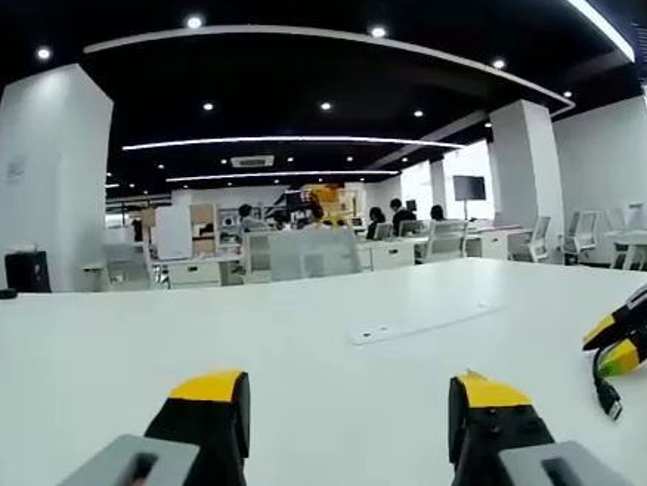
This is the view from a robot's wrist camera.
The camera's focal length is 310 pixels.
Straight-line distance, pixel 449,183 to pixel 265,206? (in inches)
It comes to 138.3 inches.
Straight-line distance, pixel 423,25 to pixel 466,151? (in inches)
It comes to 137.2 inches.
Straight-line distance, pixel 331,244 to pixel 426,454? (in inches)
It comes to 56.0 inches.
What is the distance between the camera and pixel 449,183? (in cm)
Roughly 536.9 centimetres.
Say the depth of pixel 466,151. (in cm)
It's roughly 542.2 centimetres from the lens.
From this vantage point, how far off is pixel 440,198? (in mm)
Estimated at 5402 millimetres.
